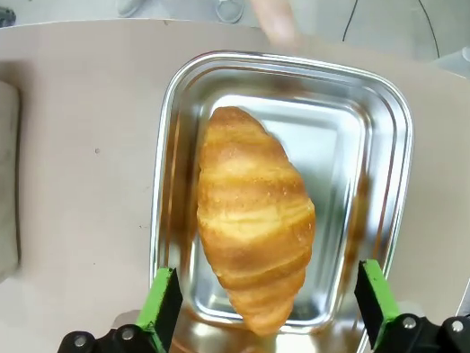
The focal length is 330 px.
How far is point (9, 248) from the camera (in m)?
0.209
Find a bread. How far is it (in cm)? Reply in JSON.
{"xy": [255, 208], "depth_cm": 15.5}
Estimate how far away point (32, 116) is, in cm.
21.1
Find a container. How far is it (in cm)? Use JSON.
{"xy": [339, 118], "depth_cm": 20.5}
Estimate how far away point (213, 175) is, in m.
0.162
